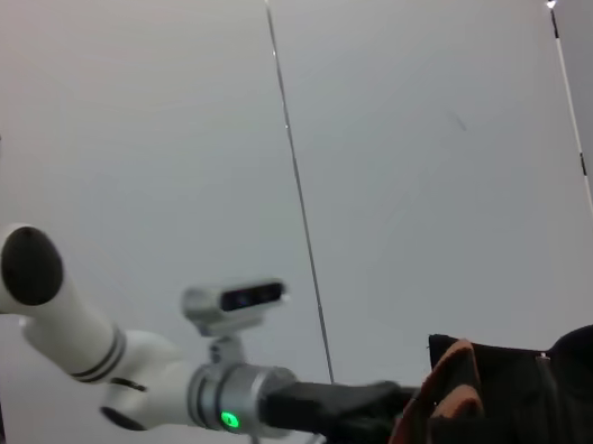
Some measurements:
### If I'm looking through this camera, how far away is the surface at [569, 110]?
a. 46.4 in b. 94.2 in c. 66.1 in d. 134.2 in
a

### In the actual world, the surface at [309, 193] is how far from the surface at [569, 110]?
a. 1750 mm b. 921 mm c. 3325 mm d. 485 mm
d

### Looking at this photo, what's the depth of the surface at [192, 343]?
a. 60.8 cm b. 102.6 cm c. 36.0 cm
b

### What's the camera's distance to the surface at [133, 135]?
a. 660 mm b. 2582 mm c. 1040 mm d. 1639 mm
c

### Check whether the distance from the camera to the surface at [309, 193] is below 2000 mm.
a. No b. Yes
b

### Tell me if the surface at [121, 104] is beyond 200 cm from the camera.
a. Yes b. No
b

